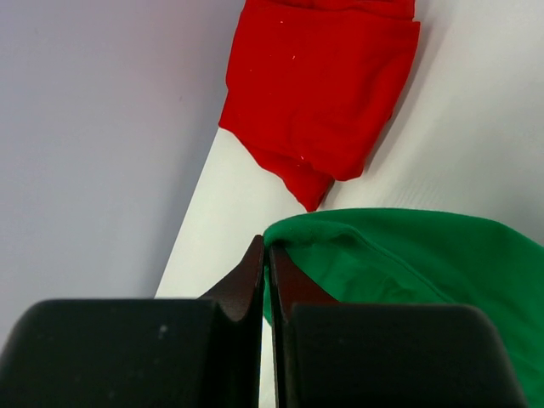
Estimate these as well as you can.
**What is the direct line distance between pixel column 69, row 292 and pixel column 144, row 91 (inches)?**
13.3 in

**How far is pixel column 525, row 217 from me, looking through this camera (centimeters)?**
24.0 cm

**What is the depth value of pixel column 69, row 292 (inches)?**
20.4 in

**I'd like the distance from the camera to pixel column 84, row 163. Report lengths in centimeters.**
42.2 cm

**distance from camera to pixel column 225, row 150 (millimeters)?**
470 mm

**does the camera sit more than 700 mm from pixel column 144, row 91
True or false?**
false

